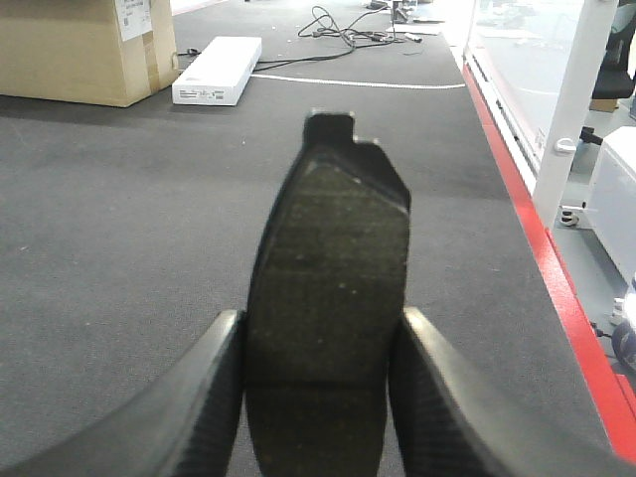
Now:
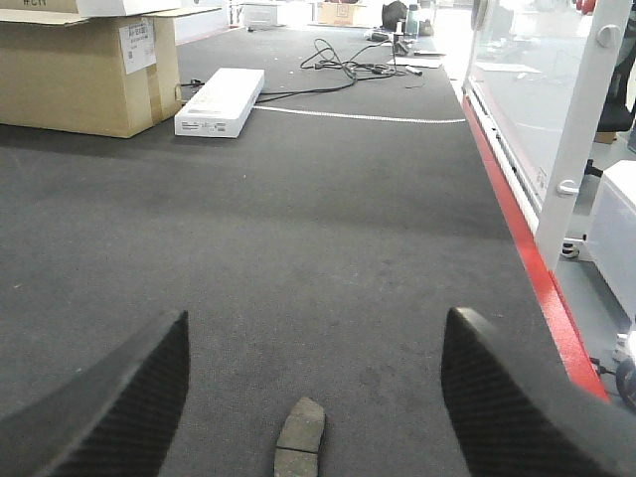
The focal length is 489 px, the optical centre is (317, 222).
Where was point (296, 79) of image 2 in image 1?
[294, 48]
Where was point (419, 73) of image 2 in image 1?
[419, 39]
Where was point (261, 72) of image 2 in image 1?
[259, 40]
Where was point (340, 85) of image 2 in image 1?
[338, 53]
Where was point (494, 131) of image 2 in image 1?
[494, 97]
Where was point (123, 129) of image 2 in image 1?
[121, 98]
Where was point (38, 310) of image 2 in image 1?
[45, 270]
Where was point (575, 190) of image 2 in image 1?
[573, 148]
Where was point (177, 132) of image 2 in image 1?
[175, 101]
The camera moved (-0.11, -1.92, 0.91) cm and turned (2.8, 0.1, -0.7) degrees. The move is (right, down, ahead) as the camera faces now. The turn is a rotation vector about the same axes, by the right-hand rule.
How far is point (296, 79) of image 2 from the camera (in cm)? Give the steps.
In image 1: (294, 48)
Lens distortion: small
With the camera's turn undone = (294, 48) rotated by (-2.8, -0.1, 0.7) degrees = (295, 74)
Shift in y = 74 - 79 = -5 px, too small to triangulate
Depth ≈ 167.8 cm
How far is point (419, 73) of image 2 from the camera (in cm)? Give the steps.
In image 1: (419, 39)
Lens distortion: small
With the camera's turn undone = (419, 39) rotated by (-2.8, -0.1, 0.7) degrees = (418, 67)
Shift in y = 67 - 73 = -6 px, too small to triangulate
Depth ≈ 182.2 cm
